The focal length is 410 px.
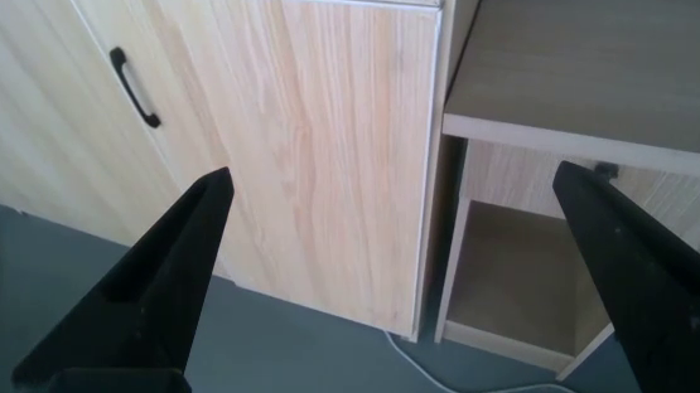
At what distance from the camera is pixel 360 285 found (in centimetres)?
81.9

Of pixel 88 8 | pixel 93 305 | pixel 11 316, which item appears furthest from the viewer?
pixel 11 316

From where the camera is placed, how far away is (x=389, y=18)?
38.3 centimetres

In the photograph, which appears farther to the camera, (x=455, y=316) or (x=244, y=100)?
(x=455, y=316)

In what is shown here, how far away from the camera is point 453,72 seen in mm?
476

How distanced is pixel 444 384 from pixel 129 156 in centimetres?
81.4

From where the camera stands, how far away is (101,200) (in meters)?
1.081

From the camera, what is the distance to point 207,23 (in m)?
0.468

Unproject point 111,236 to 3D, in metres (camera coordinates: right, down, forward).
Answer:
(-0.750, 0.126, 1.303)

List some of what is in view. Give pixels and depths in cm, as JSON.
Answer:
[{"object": "open cubby", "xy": [519, 276], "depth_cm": 91.7}]

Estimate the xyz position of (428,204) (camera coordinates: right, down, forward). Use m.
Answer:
(0.108, 0.013, 0.569)

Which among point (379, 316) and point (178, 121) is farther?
point (379, 316)

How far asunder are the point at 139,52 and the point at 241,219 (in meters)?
0.359

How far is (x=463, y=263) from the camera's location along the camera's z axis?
94.6 centimetres

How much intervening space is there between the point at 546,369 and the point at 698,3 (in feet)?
2.421

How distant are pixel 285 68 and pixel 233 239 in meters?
0.521

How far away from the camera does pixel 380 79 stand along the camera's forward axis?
438 millimetres

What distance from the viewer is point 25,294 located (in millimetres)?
1285
